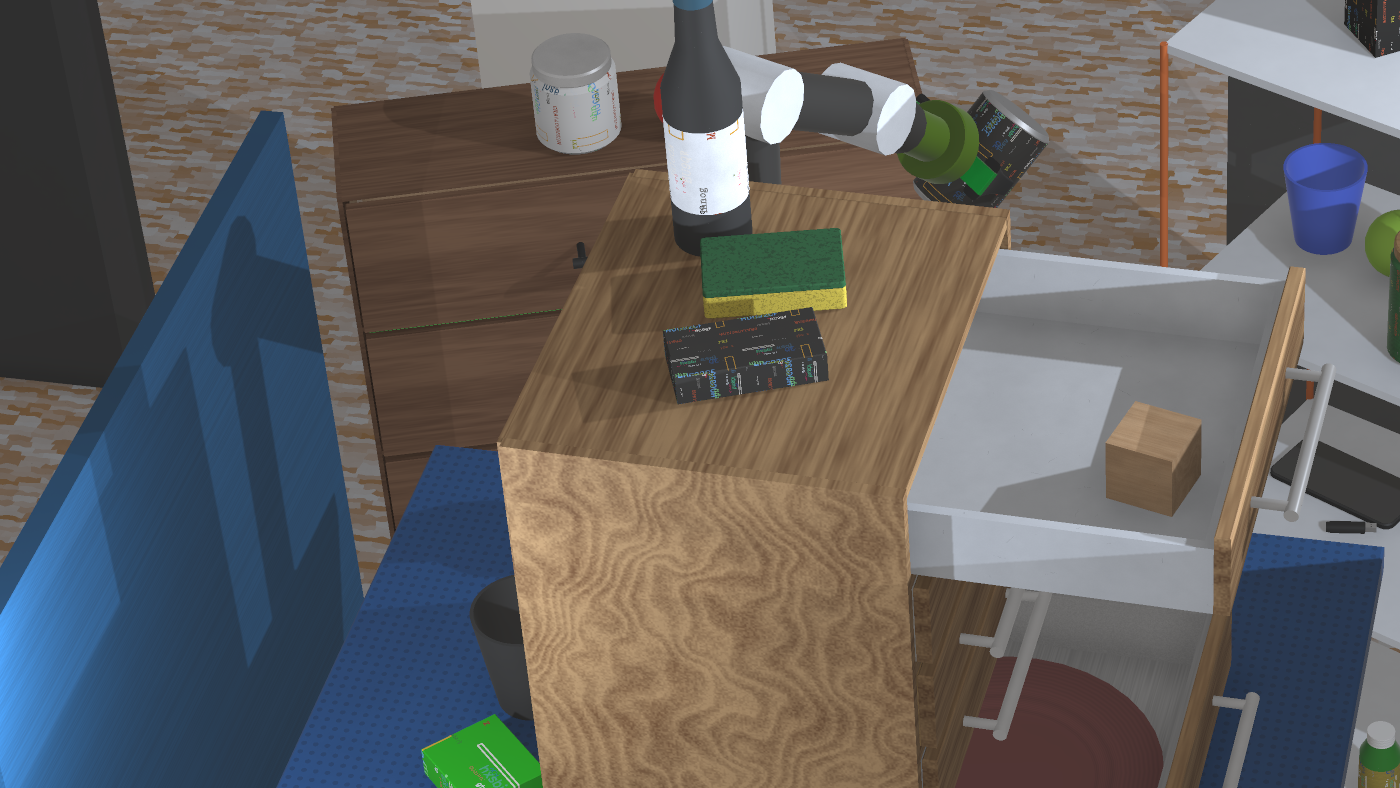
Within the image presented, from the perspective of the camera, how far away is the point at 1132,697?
3.277m

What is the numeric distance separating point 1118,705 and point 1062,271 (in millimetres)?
387

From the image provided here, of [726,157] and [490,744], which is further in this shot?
[490,744]

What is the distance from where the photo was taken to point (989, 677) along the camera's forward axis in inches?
125.12

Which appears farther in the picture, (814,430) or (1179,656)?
(1179,656)

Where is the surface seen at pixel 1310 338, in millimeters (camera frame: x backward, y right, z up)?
(-4062, 612, 56)

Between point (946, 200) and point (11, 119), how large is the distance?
172.5cm

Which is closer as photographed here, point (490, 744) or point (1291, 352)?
point (1291, 352)

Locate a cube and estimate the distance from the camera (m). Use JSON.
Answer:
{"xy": [1153, 458], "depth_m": 2.901}

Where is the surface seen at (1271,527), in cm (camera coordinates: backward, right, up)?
(-432.3, 60.9, -14.2)

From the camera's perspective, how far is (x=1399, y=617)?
4199mm

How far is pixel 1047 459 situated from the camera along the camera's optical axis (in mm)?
2987

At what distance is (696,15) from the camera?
116.27 inches

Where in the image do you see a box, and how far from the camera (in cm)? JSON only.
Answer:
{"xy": [745, 355], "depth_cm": 293.5}

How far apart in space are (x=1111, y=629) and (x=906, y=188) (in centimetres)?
90.6

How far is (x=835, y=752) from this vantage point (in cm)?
301.5

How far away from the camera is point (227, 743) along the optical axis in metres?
3.453

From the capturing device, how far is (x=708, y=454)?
2891 mm

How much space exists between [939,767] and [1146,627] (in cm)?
33.4
